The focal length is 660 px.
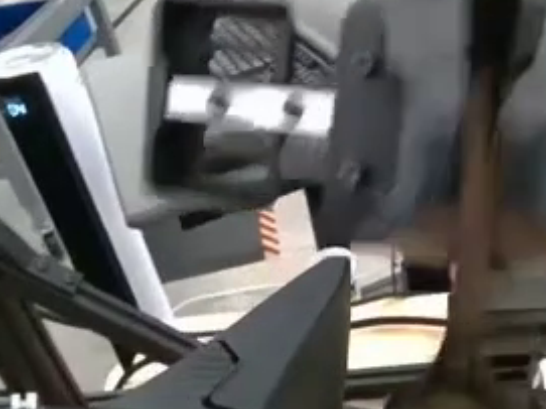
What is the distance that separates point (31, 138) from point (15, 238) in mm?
913

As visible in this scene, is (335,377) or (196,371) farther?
(335,377)

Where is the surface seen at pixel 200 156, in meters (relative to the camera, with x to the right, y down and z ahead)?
(-0.019, -0.014, 0.187)

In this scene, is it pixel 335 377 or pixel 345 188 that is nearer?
pixel 335 377

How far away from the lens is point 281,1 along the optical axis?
6.95 inches

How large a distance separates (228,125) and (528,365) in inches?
14.76

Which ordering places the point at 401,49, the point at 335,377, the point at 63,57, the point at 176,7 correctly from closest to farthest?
the point at 335,377 < the point at 401,49 < the point at 176,7 < the point at 63,57

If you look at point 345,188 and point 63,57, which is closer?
point 345,188

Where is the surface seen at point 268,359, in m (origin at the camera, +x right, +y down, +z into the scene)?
(0.000, 0.016, 0.071)

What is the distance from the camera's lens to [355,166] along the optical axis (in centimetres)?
14.9

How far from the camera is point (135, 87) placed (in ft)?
3.710

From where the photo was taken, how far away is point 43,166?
1356mm

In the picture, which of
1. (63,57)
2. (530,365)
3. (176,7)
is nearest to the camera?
(176,7)

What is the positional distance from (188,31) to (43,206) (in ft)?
4.448

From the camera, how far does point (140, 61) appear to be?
48.49 inches

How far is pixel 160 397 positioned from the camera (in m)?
0.064

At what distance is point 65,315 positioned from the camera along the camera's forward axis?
1.576ft

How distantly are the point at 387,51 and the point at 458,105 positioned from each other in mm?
20

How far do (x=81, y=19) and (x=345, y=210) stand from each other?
2.824 metres

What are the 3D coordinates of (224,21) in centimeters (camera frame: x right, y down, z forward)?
(-1.3, -5.1, 18.2)

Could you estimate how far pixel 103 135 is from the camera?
1000 mm

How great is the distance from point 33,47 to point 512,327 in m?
1.171

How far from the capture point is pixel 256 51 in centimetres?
18.0
